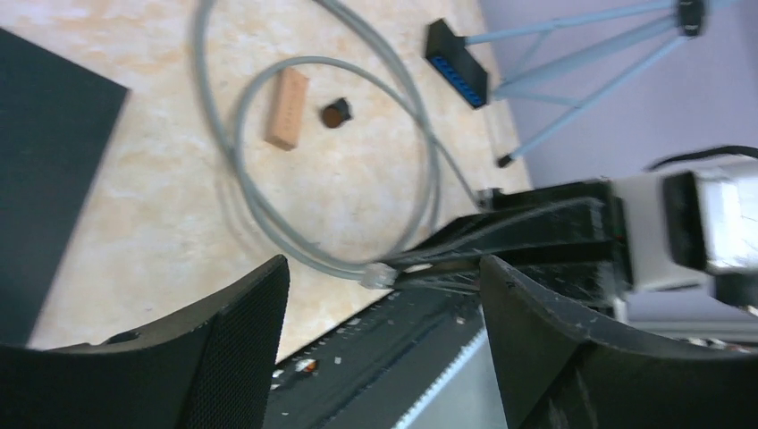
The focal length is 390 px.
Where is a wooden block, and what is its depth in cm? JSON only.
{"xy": [285, 121], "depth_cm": 34.2}
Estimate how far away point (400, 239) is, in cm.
44.9
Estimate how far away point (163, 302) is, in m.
0.258
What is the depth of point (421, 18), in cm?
57.4
